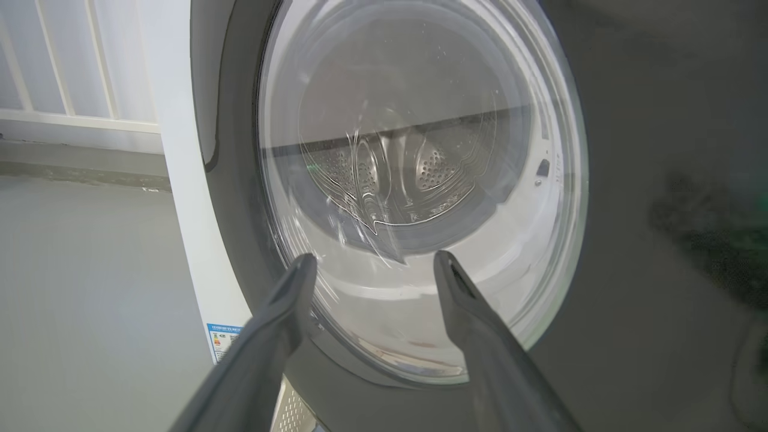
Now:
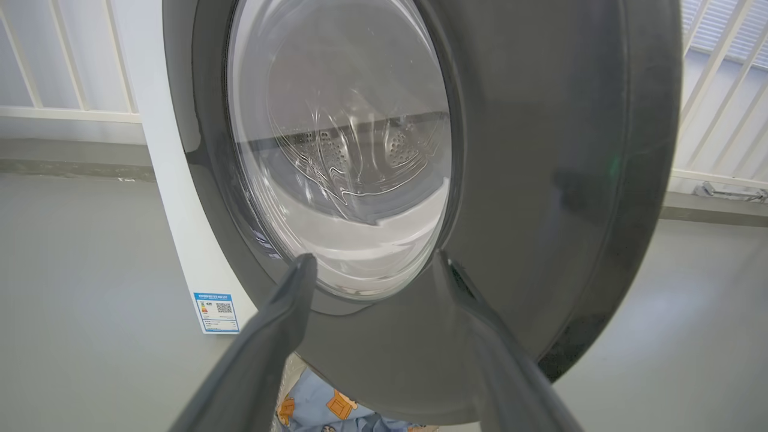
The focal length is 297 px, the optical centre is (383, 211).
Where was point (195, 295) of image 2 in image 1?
[209, 326]
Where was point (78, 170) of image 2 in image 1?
[103, 178]
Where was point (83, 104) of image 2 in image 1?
[113, 114]
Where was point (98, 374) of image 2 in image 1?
[100, 405]
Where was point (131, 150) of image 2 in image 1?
[156, 160]
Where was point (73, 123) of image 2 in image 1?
[102, 131]
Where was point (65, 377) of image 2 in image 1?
[66, 405]
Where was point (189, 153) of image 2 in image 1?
[210, 178]
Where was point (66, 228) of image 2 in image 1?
[85, 237]
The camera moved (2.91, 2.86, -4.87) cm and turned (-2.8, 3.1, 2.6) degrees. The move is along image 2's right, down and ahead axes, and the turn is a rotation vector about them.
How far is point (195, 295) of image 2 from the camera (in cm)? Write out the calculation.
Same point in image 1: (209, 326)
Lens distortion: small
Corrected for the turn = (209, 326) rotated by (2.8, -3.1, -2.6) degrees = (195, 321)
Parallax in y = 321 − 295 = 26 px
Pixels from centre = 321 − 211 = 110 px
Depth = (focal length × move down − pixels from centre × move ahead) ÷ parallax = (297 × 2.86 − 110 × (-4.87)) ÷ 26 = (849.42 − (-535.7)) ÷ 26 = 1385.12 ÷ 26 = 53.3 cm
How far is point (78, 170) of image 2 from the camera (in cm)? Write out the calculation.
Same point in image 1: (103, 178)
Lens distortion: too large to triangulate
Depth ≈ 107.8 cm
